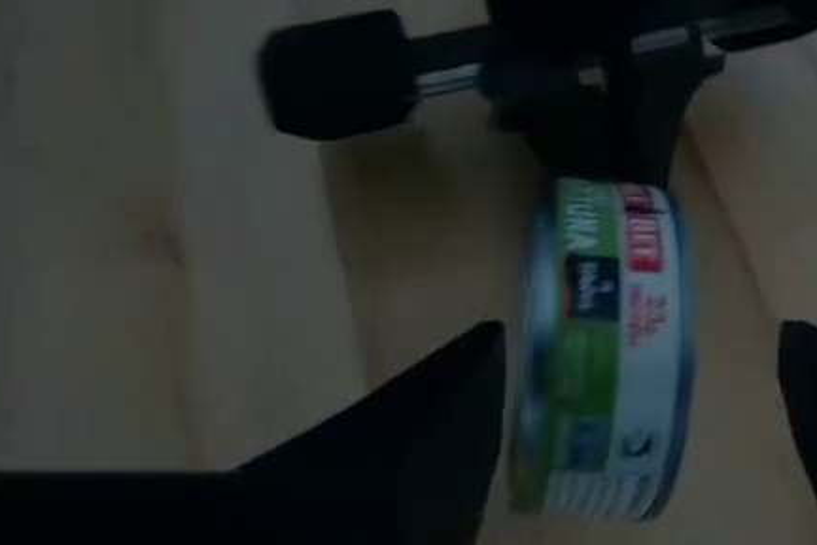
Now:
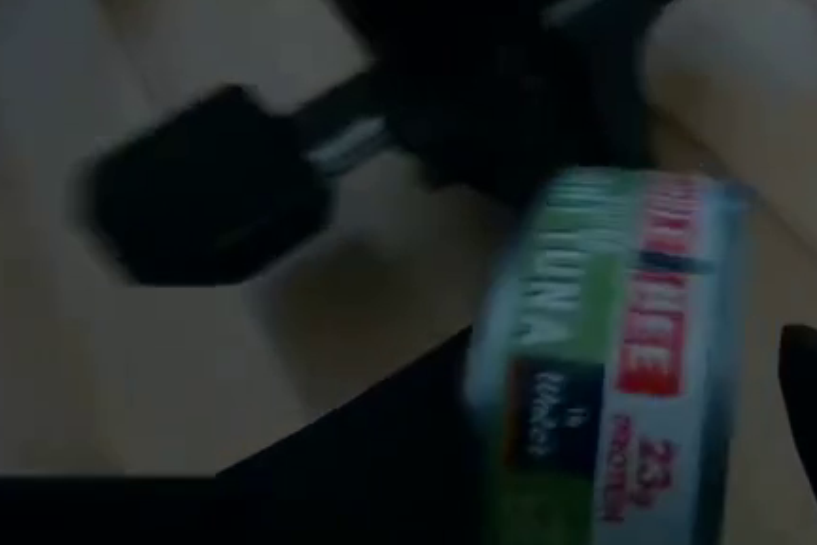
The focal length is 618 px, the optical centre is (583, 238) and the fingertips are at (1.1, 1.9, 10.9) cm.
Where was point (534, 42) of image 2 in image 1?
[611, 58]
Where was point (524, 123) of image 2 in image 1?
[581, 113]
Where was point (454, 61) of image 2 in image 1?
[546, 48]
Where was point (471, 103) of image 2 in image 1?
[548, 84]
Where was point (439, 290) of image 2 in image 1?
[467, 200]
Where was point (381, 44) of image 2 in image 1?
[499, 17]
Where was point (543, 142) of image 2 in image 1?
[589, 131]
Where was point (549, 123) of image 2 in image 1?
[598, 119]
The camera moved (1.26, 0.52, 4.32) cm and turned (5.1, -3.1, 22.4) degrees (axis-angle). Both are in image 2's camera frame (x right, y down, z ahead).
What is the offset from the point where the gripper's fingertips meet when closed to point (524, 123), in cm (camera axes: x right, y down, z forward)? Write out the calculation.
Match in image 1: (581, 113)
Lens distortion: small
With the camera's turn undone = (581, 113) rotated by (-5.1, 3.1, -22.4) degrees = (577, 172)
Disparity in x = 577 - 524 = 53 px
Pixels from centre = 577 - 583 = -6 px
Depth = (focal length * move right - pixels from centre * move ahead) / disparity = (618 * 1.26 - (-6) * 4.32) / 53 = (778.68 - (-25.92)) / 53 = 804.6 / 53 = 15.2 cm
Right of the camera = (x - centre x) * depth / focal length = (524 - 583) * 15.2 / 618 = -1.5 cm
Down from the camera = (y - centre y) * depth / focal length = (123 - 238) * 15.2 / 618 = -2.8 cm
Offset = (right, down, depth) - fingertips = (-1.5, -2.8, 15.2) - (1.1, 1.9, 10.9) = (-2.6, -4.7, 4.3) cm
Would closing now pinch that exact spot? no
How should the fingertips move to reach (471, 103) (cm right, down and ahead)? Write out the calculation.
Match in image 1: (548, 84)
Lens distortion: small
With the camera's turn undone = (548, 84) rotated by (-5.1, 3.1, -22.4) degrees = (537, 158)
Disparity in x = 537 - 471 = 66 px
Pixels from centre = 537 - 583 = -46 px
Depth = (focal length * move right - pixels from centre * move ahead) / disparity = (618 * 1.26 - (-46) * 4.32) / 66 = (778.68 - (-198.72)) / 66 = 977.4 / 66 = 14.8 cm
Right of the camera = (x - centre x) * depth / focal length = (471 - 583) * 14.8 / 618 = -2.7 cm
Down from the camera = (y - centre y) * depth / focal length = (103 - 238) * 14.8 / 618 = -3.2 cm
Offset = (right, down, depth) - fingertips = (-2.7, -3.2, 14.8) - (1.1, 1.9, 10.9) = (-3.8, -5.1, 3.9) cm
Would closing now pinch that exact spot? no
